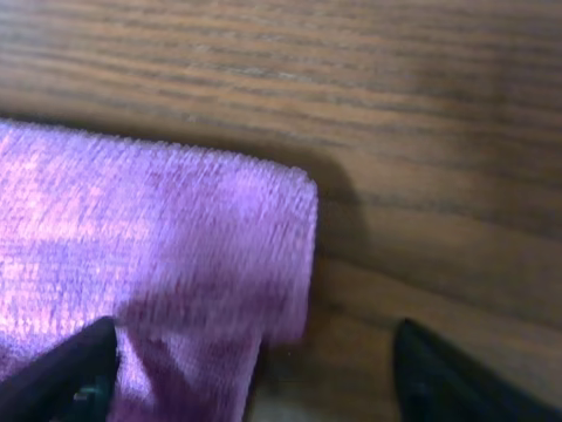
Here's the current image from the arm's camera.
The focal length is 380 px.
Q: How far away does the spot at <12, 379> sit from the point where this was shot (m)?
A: 0.063 meters
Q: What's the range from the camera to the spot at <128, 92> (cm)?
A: 13.5 centimeters
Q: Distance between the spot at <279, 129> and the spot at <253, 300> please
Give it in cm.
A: 5.9 centimeters
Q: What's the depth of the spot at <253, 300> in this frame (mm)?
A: 99 millimeters
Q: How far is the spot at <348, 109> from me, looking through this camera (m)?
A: 0.127 meters
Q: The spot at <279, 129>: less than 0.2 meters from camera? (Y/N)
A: Y
